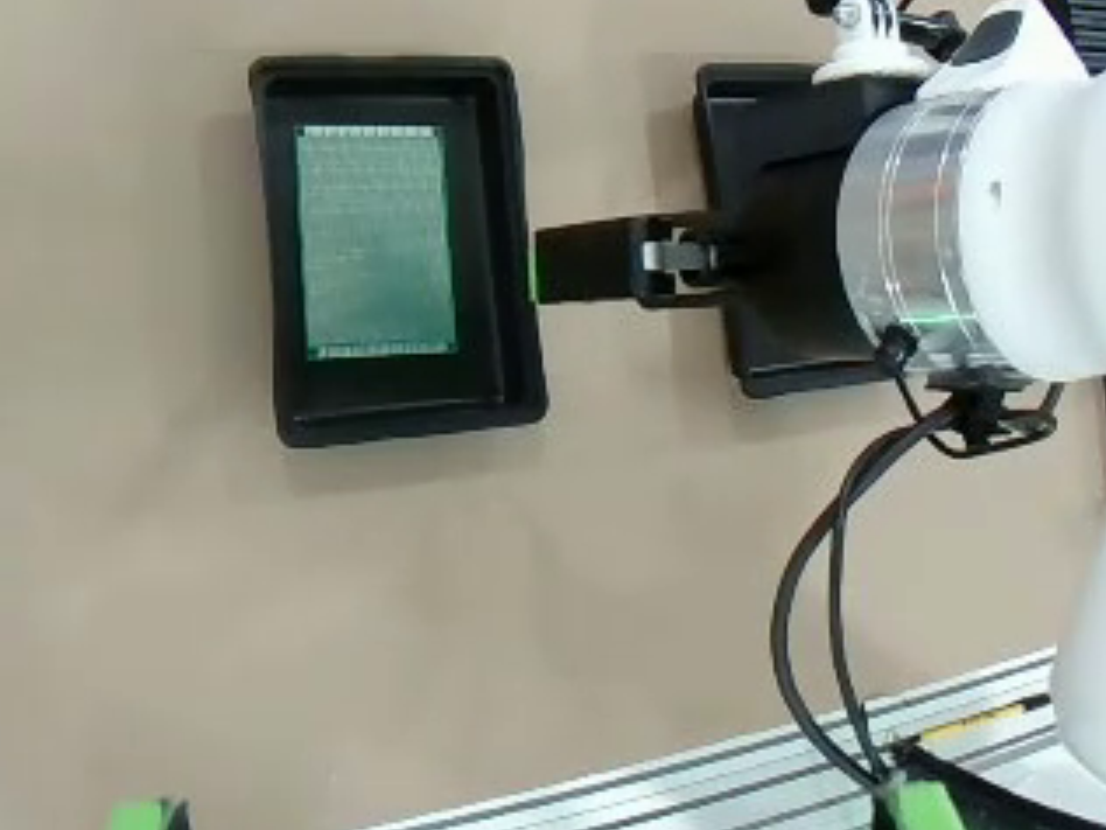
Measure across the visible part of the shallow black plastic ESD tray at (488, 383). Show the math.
Physical size ≈ 19.1 cm
Opposite edges: (384, 59), (412, 436)
Apparent size = √((412 − 384)² + (436 − 59)²) = 378 px
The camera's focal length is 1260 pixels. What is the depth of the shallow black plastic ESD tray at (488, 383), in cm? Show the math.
Distance = focal length × physical size / apparent size = 1260 × 19.1 / 378 = 63.7 cm
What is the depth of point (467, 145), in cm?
65.6
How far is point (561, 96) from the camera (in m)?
0.68
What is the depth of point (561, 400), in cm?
67.8
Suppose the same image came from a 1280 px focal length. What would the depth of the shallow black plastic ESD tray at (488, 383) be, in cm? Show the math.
Distance = focal length × physical size / apparent size = 1280 × 19.1 / 378 = 64.7 cm
